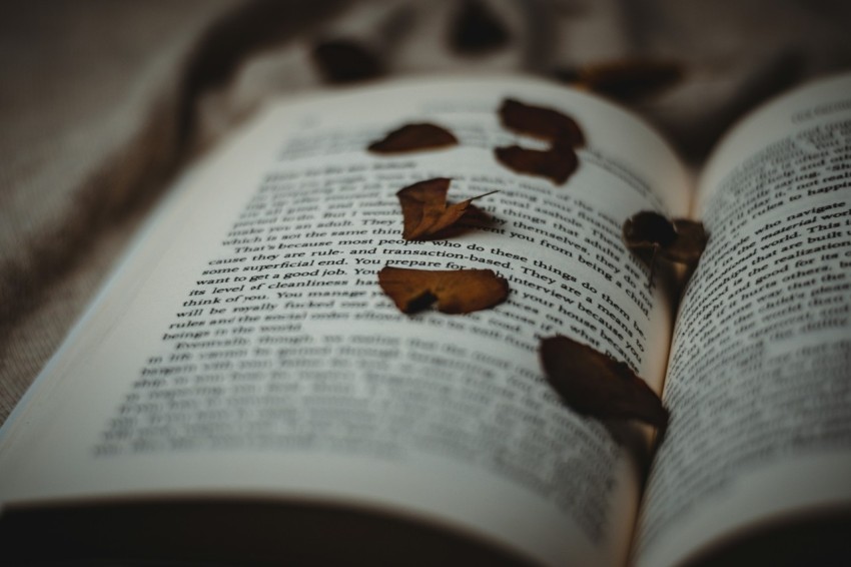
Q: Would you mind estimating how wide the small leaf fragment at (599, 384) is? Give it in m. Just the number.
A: 0.013
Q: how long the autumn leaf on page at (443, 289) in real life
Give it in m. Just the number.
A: 0.028
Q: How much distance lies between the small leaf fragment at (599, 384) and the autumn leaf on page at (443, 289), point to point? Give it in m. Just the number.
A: 0.039
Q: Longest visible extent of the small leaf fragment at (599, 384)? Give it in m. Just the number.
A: 0.031
